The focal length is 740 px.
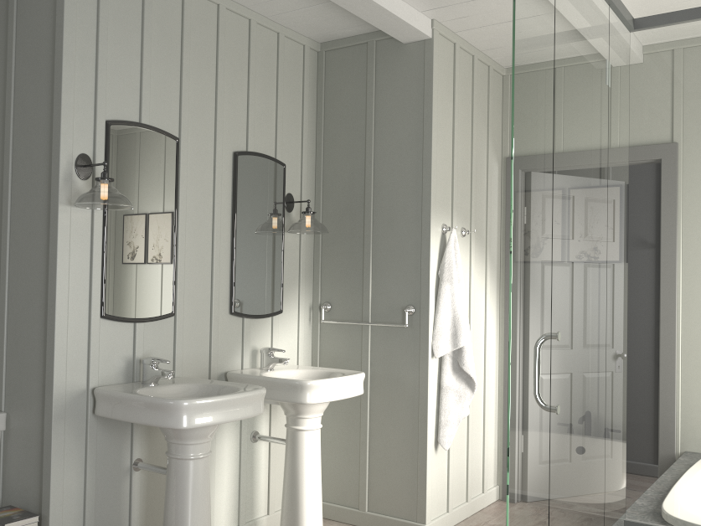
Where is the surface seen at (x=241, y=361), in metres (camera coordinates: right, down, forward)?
(-0.57, 0.51, 3.82)

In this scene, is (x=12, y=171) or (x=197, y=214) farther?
(x=197, y=214)

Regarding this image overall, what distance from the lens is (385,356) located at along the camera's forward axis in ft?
13.5

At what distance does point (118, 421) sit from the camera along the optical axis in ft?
10.3

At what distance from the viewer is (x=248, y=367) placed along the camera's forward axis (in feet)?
12.6

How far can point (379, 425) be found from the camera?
4.10 m

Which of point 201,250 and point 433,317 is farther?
point 433,317

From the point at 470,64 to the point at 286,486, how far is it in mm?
2624

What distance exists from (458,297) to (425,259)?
275 mm

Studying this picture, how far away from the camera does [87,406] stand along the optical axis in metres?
3.00

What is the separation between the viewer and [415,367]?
13.1 feet

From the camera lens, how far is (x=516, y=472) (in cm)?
177

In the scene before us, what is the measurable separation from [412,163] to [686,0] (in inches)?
97.3

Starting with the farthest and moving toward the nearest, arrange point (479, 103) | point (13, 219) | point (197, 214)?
point (479, 103) > point (197, 214) > point (13, 219)

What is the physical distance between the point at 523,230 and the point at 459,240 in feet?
8.31

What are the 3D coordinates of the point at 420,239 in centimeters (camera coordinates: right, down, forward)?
(37, -13, 401)

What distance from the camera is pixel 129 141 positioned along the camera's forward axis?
318 centimetres

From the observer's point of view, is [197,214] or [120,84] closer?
[120,84]

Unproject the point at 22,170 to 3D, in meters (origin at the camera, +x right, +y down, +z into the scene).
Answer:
(-1.38, -0.39, 3.05)

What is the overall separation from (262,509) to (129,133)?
210 centimetres

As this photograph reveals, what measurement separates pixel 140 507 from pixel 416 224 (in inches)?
78.4

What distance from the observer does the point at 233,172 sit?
3.77 meters

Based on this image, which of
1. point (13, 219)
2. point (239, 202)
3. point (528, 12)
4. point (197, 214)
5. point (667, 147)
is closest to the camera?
point (667, 147)
